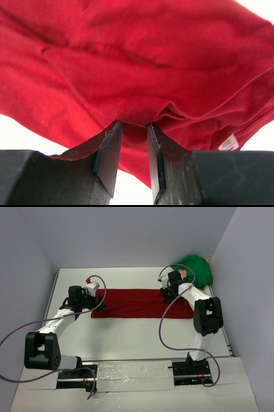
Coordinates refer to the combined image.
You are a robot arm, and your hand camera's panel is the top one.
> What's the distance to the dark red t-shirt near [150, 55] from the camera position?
Somewhere near 16.3 cm.
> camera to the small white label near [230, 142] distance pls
About 20.6 cm from the camera.
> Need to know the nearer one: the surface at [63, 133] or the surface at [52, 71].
The surface at [52, 71] is the nearer one.
